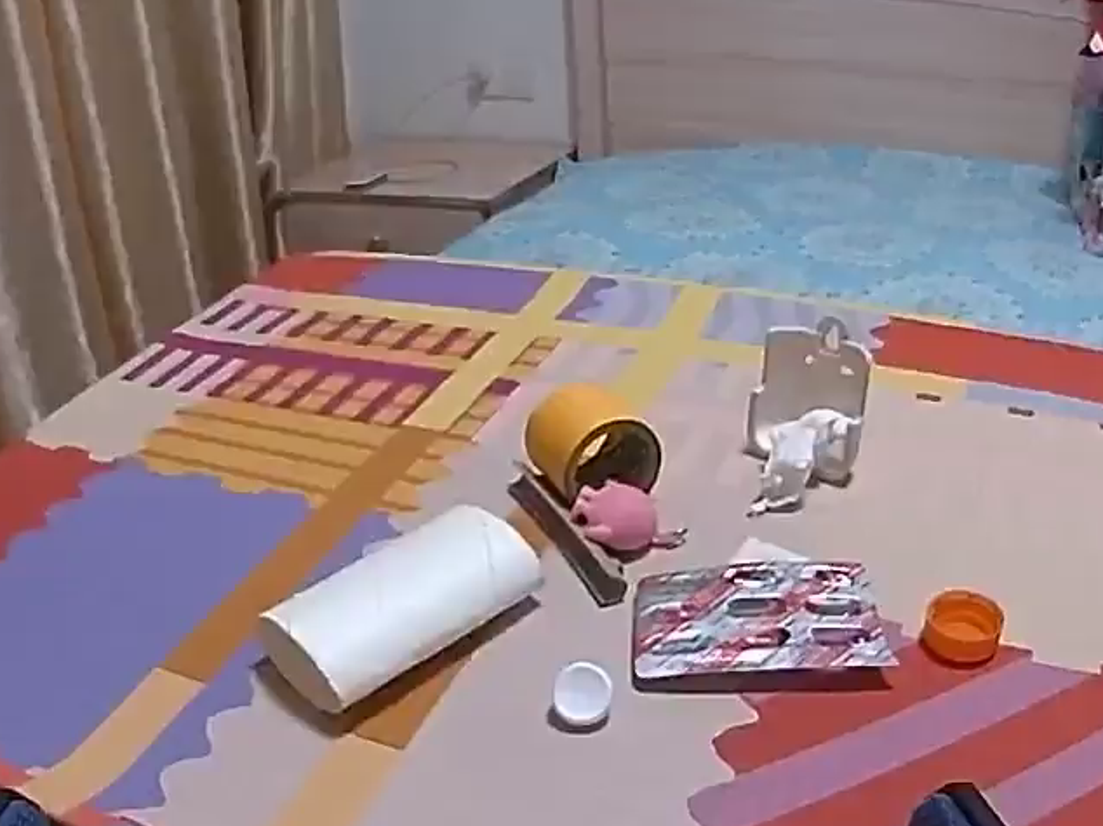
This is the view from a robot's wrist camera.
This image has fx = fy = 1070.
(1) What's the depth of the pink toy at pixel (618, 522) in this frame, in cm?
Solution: 43.4 centimetres
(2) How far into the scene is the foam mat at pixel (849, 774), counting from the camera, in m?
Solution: 0.330 metres
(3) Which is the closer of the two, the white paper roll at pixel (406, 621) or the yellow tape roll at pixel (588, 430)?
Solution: the white paper roll
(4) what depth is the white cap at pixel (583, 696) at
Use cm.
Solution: 36.3 centimetres
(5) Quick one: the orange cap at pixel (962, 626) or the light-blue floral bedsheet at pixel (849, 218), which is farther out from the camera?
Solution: the light-blue floral bedsheet
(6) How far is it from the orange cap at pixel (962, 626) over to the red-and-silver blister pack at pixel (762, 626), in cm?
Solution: 8.0 centimetres
